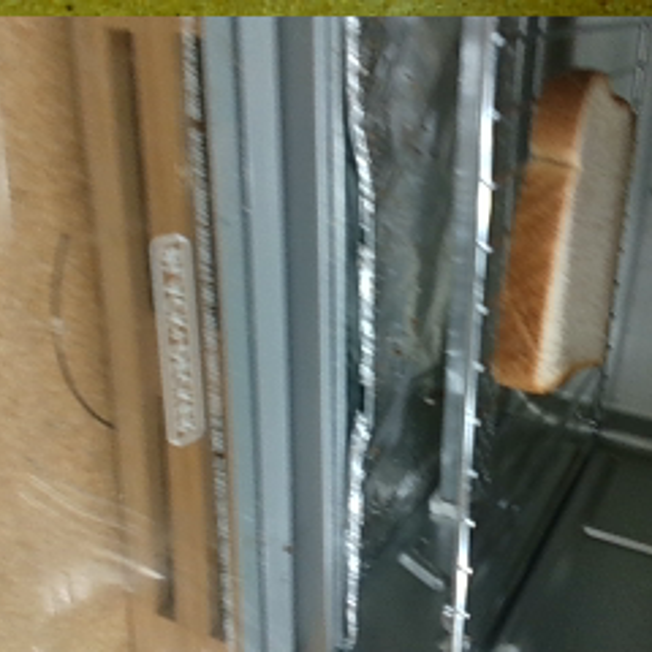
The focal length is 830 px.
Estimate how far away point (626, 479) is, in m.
0.434
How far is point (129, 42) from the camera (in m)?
0.242
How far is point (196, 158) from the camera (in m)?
0.217
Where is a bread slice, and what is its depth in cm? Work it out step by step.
Location: (558, 292)
Opposite edges: (543, 391), (588, 71)
Size in the image = √((588 - 543)² + (391 - 71)²) = 323 px
Real size ≈ 9.7 cm
Distance from the camera = focal length · real size / size in the image = 830 · 9.7 / 323 = 24.9 cm
